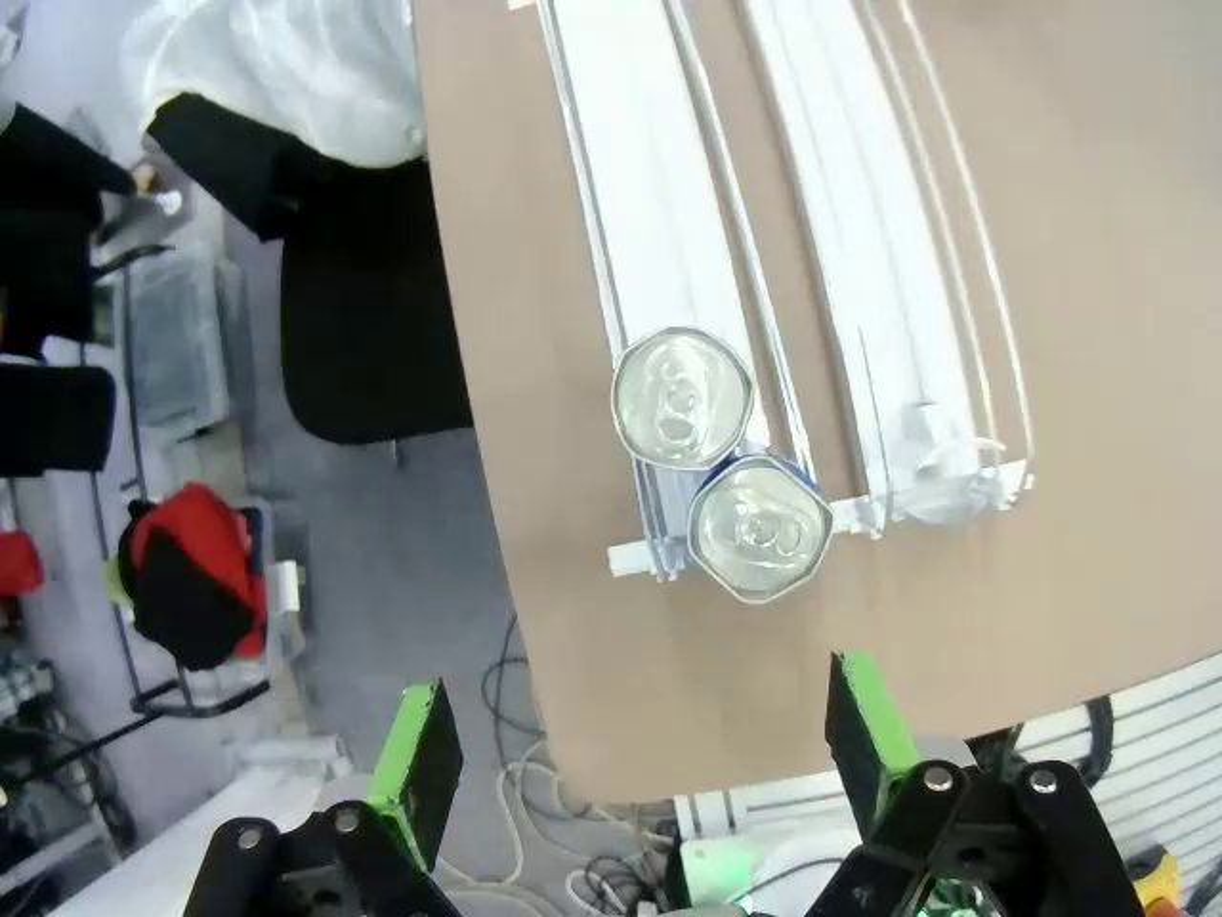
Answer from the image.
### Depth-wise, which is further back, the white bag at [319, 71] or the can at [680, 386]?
The white bag is further away.

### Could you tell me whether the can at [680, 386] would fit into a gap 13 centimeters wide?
yep

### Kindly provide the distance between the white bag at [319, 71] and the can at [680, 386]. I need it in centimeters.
Estimated: 68.6 centimeters.

